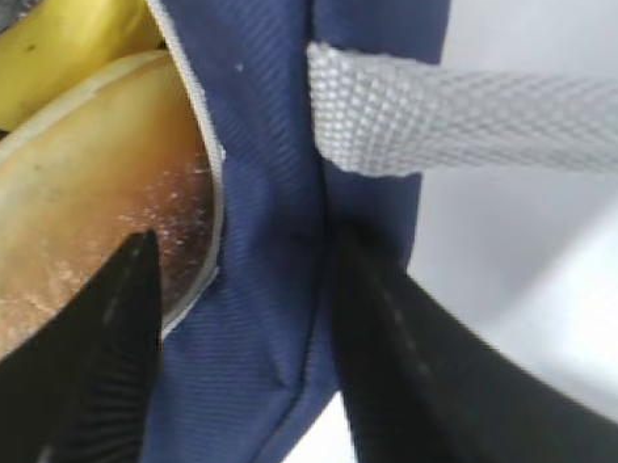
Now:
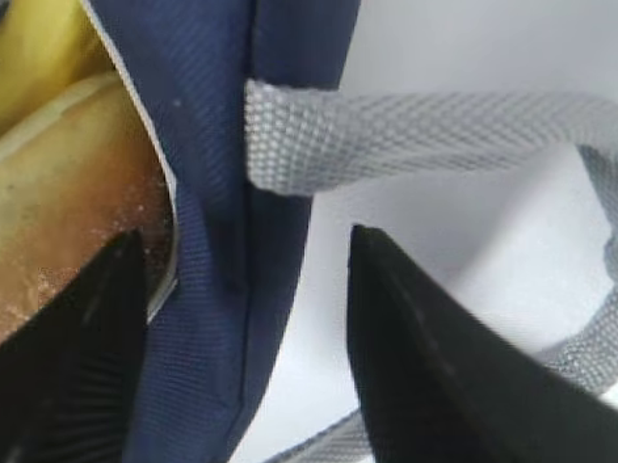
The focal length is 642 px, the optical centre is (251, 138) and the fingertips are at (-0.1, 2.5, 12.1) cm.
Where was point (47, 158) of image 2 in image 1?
[78, 137]
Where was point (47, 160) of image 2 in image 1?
[78, 140]
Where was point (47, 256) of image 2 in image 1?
[72, 242]
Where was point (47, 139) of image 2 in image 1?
[79, 118]
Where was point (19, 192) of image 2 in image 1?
[45, 173]
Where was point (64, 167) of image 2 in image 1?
[95, 148]
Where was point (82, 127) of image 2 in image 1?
[116, 107]
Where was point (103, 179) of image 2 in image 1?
[135, 162]
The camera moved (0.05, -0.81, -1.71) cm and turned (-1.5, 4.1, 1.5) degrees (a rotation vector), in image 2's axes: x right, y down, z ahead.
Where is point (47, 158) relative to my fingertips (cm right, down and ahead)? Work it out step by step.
Same point in image 1: (78, 137)
Lens distortion: small
With the camera's turn undone = (78, 137) rotated by (1.5, -4.1, -1.5) degrees = (27, 125)
Shift in y = 125 - 158 = -33 px
Pixels from centre = 125 - 138 = -13 px
Depth = (focal length · move down - pixels from centre · move ahead) / shift = (642 · (-0.81) - (-13) · (-1.71)) / (-33) = (-520.02 - 22.23) / (-33) = -542.25 / (-33) = 16.4 cm
Right of the camera = (x - centre x) · depth / focal length = (47 - 251) · 16.4 / 642 = -5.2 cm
Down from the camera = (y - centre y) · depth / focal length = (158 - 138) · 16.4 / 642 = 0.5 cm
From the fingertips = (right, down, depth) - fingertips = (-5.2, 0.5, 16.4) - (-0.1, 2.5, 12.1) = (-5.1, -2.0, 4.3) cm
If I closed now, would that point be between the fingertips? no
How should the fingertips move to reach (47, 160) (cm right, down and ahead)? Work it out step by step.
Same point in image 1: (78, 140)
Lens distortion: small
With the camera's turn undone = (78, 140) rotated by (1.5, -4.1, -1.5) degrees = (28, 128)
Shift in y = 128 - 160 = -32 px
Pixels from centre = 128 - 138 = -10 px
Depth = (focal length · move down - pixels from centre · move ahead) / shift = (642 · (-0.81) - (-10) · (-1.71)) / (-32) = (-520.02 - 17.1) / (-32) = -537.12 / (-32) = 16.8 cm
Right of the camera = (x - centre x) · depth / focal length = (47 - 251) · 16.8 / 642 = -5.3 cm
Down from the camera = (y - centre y) · depth / focal length = (160 - 138) · 16.8 / 642 = 0.6 cm
From the fingertips = (right, down, depth) - fingertips = (-5.3, 0.6, 16.8) - (-0.1, 2.5, 12.1) = (-5.2, -1.9, 4.7) cm
If I closed now, would that point be between the fingertips? no
